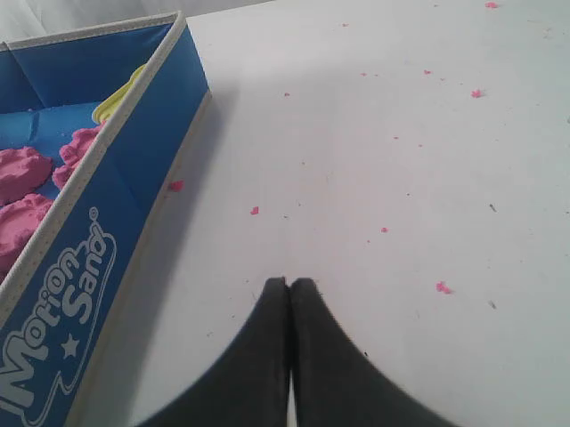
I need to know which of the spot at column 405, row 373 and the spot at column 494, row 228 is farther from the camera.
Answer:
The spot at column 494, row 228.
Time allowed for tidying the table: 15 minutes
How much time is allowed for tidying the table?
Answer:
The time allowed is 15 minutes.
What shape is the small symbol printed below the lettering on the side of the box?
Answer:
It is a star.
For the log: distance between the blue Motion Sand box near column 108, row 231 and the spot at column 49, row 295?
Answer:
2.5 inches.
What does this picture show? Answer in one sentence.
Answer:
It shows a robot gripper over a pale, crumb-strewn surface beside a blue Motion Sand box with pink material inside.
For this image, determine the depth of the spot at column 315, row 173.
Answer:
14.0 inches.
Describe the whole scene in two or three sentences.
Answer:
A pale surface is scattered with small pink crumbs, and a blue box with white edges sits at the left, holding pink clumps and a yellow item. Dark gripper fingers reach up from the bottom of the view.
